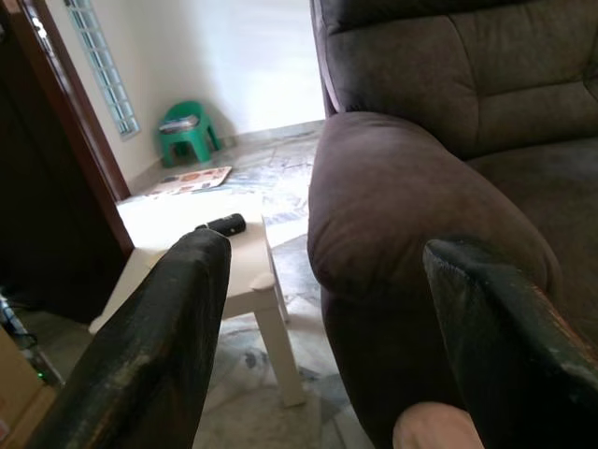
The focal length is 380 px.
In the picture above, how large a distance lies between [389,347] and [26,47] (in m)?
0.870

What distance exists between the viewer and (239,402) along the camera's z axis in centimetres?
87.1

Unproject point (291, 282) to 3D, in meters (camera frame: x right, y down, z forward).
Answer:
(-0.032, 0.195, 1.246)

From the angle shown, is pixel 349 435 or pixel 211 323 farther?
pixel 349 435

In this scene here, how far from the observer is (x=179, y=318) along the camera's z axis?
0.063 meters

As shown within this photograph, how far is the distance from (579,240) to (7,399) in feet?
2.989

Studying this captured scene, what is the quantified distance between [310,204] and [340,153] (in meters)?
0.115

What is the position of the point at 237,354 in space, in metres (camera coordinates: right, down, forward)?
(-0.171, 0.350, 1.005)

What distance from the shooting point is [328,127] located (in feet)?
2.680

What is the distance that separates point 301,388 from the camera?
82.1cm

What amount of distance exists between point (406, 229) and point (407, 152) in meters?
0.188

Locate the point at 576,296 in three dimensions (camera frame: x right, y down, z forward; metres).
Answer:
(0.312, 0.083, 0.424)

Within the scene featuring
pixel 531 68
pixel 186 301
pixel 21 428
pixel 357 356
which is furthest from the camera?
pixel 531 68

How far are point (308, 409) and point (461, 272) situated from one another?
0.851m

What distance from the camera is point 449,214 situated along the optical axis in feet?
1.207

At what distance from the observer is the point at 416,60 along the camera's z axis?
787mm

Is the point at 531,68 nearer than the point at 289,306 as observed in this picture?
Yes

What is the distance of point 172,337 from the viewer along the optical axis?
61 mm

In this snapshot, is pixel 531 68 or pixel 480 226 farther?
pixel 531 68

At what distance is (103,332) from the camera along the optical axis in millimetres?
62

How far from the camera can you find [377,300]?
1.230 feet

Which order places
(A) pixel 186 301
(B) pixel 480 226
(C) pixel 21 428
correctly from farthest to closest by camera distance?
(C) pixel 21 428 > (B) pixel 480 226 > (A) pixel 186 301

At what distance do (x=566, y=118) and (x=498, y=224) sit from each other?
23.60 inches
